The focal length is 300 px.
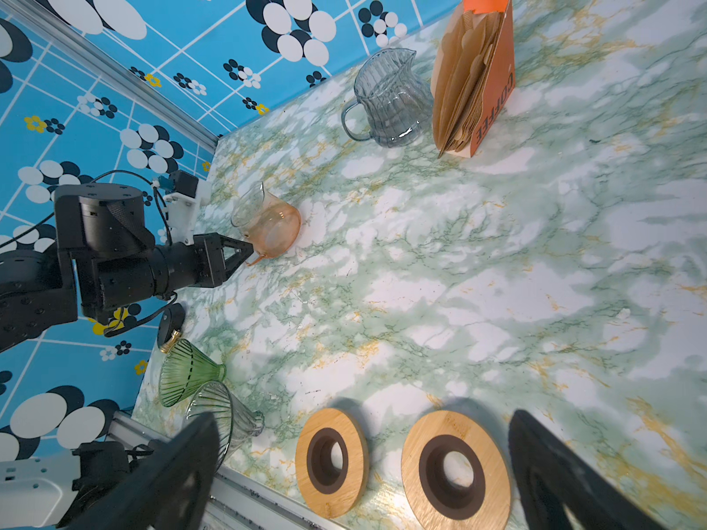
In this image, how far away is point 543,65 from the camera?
1.189 feet

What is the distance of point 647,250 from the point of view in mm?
254

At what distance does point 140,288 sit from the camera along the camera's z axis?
0.352 m

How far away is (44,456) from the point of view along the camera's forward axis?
63.4cm

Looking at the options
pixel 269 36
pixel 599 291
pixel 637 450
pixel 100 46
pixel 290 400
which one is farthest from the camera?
pixel 100 46

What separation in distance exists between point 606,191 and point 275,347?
468 mm

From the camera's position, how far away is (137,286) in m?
0.349

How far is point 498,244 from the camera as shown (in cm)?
33.0

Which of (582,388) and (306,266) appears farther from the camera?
(306,266)

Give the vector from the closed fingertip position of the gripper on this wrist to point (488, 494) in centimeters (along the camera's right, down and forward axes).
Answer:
(11.0, 13.0, 15.1)

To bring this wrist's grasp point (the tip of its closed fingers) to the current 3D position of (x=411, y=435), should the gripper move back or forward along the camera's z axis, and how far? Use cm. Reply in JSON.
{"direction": "forward", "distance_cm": 20.3}

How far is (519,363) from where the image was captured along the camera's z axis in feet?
0.934

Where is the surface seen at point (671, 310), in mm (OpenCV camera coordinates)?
(260, 35, 234)

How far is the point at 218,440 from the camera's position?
97 mm

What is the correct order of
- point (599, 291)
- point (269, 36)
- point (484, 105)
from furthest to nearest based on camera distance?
point (269, 36), point (484, 105), point (599, 291)

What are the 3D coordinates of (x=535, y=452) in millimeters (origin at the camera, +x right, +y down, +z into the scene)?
(48, 47, 78)

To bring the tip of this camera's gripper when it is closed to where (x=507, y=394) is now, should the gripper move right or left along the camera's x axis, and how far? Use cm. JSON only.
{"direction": "right", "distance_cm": 14.6}

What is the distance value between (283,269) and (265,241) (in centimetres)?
5.6

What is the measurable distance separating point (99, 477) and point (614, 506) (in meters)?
0.579

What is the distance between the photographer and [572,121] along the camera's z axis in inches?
12.68

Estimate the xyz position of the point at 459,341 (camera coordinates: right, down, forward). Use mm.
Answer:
(117, 78, 323)

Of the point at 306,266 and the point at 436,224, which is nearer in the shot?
the point at 436,224

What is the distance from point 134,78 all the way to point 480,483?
1.063 meters

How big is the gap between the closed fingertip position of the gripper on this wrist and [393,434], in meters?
0.278

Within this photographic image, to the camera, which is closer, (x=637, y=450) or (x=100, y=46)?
(x=637, y=450)

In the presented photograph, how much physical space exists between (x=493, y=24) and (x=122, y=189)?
1.410ft

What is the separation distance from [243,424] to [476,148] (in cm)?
45.7
